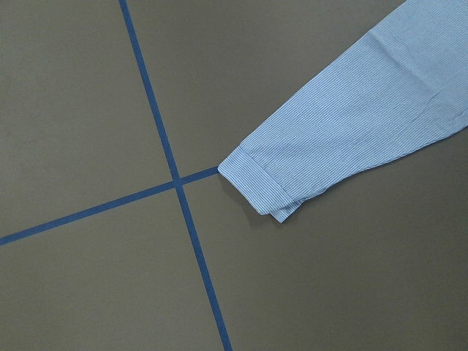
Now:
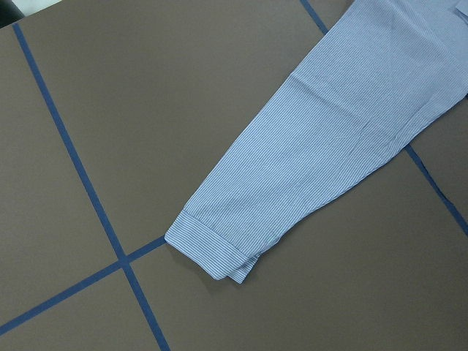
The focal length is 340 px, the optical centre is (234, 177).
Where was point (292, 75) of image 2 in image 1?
[370, 32]
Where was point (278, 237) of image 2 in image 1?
[325, 187]
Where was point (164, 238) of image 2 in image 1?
[217, 168]
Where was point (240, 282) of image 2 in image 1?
[281, 221]
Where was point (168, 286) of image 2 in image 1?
[214, 212]
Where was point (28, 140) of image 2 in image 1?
[105, 56]
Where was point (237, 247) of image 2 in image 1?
[284, 189]
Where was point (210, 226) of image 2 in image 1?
[262, 165]
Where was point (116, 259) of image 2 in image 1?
[171, 180]
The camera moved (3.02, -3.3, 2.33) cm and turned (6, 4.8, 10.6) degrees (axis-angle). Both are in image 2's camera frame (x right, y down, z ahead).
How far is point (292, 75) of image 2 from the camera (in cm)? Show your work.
Same point in image 1: (370, 32)
Lens distortion: small
With the camera's turn undone = (370, 32) rotated by (-6, -4.8, -10.6) degrees = (310, 57)
Parallax in x = 310 − 292 = 18 px
Pixels from centre = 310 − 234 = 76 px
Depth = (focal length × move right − pixels from centre × move ahead) / parallax = (340 × 3.02 − 76 × 2.33) / 18 = (1026.8 − 177.08) / 18 = 849.72 / 18 = 47.2 cm
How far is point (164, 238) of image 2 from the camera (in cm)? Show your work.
Same point in image 1: (217, 168)
Lens distortion: small
With the camera's turn undone = (217, 168) rotated by (-6, -4.8, -10.6) degrees = (190, 210)
Parallax in y = 210 − 238 = -28 px
Pixels from centre = 210 − 177 = 33 px
Depth = (focal length × move down − pixels from centre × move ahead) / parallax = (340 × (-3.3) − 33 × 2.33) / (-28) = (-1122 − 76.89) / (-28) = -1198.89 / (-28) = 42.8 cm
